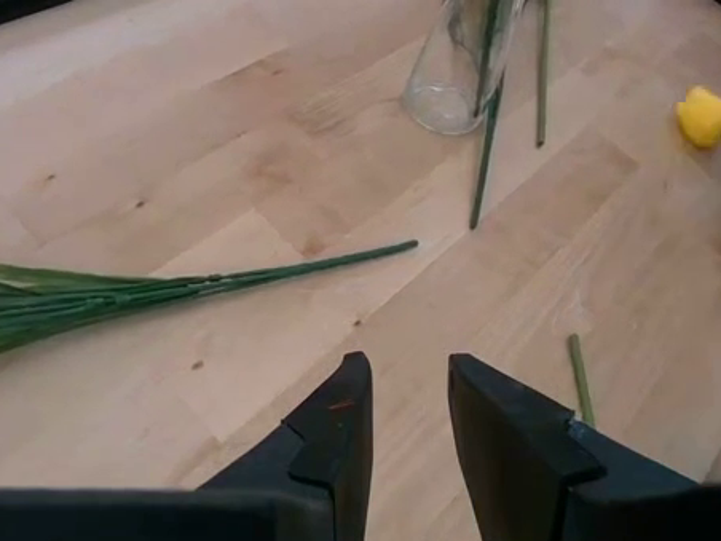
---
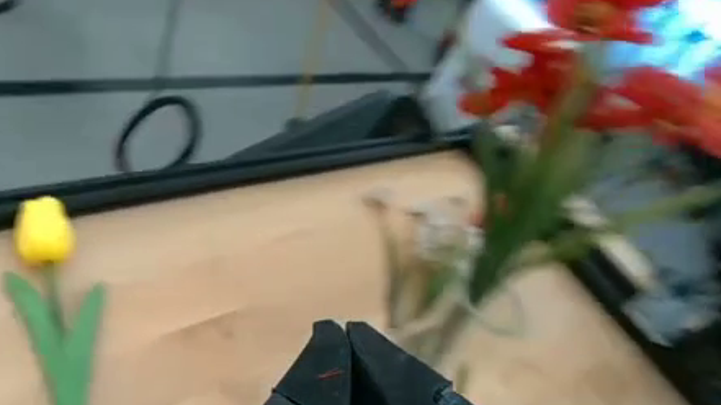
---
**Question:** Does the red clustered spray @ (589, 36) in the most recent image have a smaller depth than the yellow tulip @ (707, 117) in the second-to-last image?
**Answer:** yep

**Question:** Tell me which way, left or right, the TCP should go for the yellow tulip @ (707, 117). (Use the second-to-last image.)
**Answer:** right

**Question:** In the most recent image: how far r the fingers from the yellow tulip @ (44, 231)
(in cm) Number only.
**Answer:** 29.6

